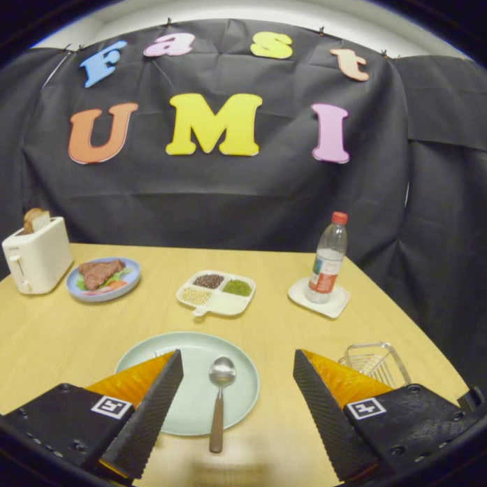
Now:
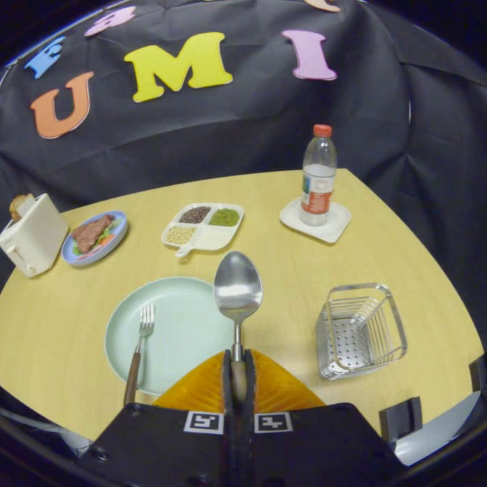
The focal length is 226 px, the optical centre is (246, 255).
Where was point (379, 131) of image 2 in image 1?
[376, 217]
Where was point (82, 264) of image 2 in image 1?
[86, 300]
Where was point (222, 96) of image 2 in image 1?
[245, 168]
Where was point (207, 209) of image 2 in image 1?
[220, 278]
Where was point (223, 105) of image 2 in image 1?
[245, 178]
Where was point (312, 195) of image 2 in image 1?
[321, 276]
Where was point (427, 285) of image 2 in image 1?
[416, 350]
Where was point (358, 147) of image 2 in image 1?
[356, 233]
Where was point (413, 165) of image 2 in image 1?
[403, 250]
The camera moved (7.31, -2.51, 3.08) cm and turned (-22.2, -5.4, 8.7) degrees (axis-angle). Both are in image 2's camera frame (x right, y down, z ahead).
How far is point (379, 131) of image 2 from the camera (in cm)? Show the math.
In image 1: (376, 217)
Lens distortion: too large to triangulate
Estimated depth ≈ 63.4 cm
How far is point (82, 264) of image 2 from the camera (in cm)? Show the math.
In image 1: (86, 300)
Lens distortion: too large to triangulate
Estimated depth ≈ 39.4 cm
